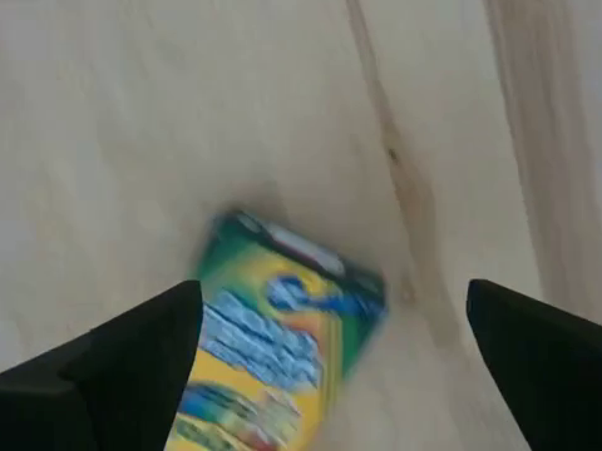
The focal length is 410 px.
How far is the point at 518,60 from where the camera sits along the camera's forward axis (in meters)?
0.15

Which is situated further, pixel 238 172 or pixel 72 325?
pixel 72 325

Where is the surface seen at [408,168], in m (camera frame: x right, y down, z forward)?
(0.043, -0.023, 0.162)

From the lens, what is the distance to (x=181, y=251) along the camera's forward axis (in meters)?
0.18

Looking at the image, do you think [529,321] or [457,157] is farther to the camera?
[457,157]

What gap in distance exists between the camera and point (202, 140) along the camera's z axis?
0.556 ft

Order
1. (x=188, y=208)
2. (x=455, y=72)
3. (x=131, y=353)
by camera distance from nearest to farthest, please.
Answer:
1. (x=131, y=353)
2. (x=455, y=72)
3. (x=188, y=208)

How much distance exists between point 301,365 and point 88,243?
111 mm

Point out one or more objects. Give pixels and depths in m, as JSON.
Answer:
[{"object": "crayon box", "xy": [271, 338], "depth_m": 0.155}]

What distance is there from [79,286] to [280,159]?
112 mm

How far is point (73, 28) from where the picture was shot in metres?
0.17

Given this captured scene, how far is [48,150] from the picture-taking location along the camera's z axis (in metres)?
0.18

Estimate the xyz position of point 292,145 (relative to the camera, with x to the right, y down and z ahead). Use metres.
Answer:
(-0.003, -0.032, 0.166)

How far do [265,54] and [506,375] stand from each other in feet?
0.45

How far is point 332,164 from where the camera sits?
16.5 centimetres

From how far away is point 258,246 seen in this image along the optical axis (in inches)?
5.85

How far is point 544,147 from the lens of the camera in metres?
0.15

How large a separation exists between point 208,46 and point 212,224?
7.3cm
